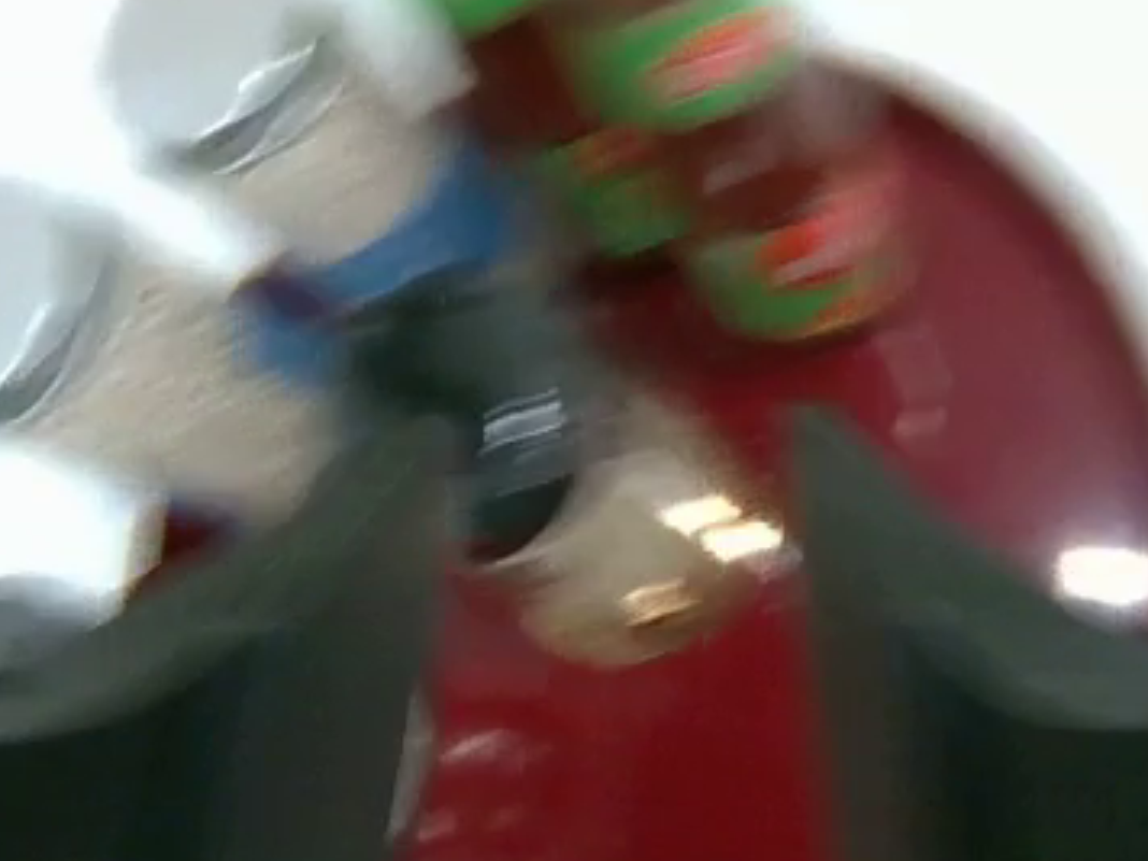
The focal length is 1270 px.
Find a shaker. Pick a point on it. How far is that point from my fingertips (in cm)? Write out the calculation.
Where the fingertips would meet: at (614, 440), depth ≈ 14.9 cm
Shaker: at (30, 327), depth ≈ 26.0 cm
Ahead = object depth − fingertip depth = 26.0 − 14.9 = 11.1 cm
Right of the fingertips ≈ -12.4 cm
Down from the fingertips ≈ -0.9 cm
Distance = √(ahead² + right² + down²) = √(11.1² + (-12.4)² + (-0.9)²) = 16.7 cm
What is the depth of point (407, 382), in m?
0.269
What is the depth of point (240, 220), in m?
0.296
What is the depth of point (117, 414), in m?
0.286
